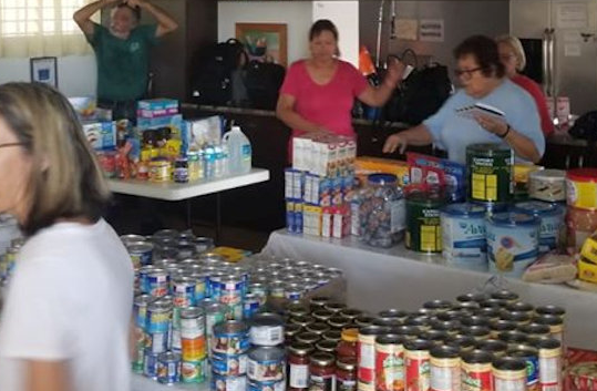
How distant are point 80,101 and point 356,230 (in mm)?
2360

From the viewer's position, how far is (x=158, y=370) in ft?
9.22

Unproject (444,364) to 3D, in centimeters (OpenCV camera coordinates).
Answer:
(31, 36, 223)

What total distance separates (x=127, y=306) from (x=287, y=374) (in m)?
0.73

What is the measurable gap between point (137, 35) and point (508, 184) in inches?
169

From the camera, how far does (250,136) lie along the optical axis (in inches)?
309

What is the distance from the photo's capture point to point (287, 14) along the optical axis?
27.3 ft

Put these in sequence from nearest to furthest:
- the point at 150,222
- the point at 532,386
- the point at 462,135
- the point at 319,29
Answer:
the point at 532,386
the point at 462,135
the point at 319,29
the point at 150,222

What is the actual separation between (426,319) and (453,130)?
2081 mm

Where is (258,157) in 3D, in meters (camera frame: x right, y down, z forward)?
(-0.30, -0.29, 7.85)

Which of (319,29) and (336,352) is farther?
(319,29)

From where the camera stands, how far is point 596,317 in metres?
3.34

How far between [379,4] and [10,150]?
625cm

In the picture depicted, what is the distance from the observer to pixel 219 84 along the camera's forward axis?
805 cm

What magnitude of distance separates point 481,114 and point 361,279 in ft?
3.08

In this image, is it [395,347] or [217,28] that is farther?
[217,28]

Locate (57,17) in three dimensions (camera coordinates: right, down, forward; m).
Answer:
(-1.96, -1.45, 8.32)

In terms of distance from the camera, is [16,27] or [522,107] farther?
[16,27]

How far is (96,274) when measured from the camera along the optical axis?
6.26 ft

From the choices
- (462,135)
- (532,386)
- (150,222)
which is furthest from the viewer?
(150,222)

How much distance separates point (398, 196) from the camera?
4.00 meters

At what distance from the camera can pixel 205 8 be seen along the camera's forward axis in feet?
27.7

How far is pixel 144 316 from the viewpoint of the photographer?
2.82 meters
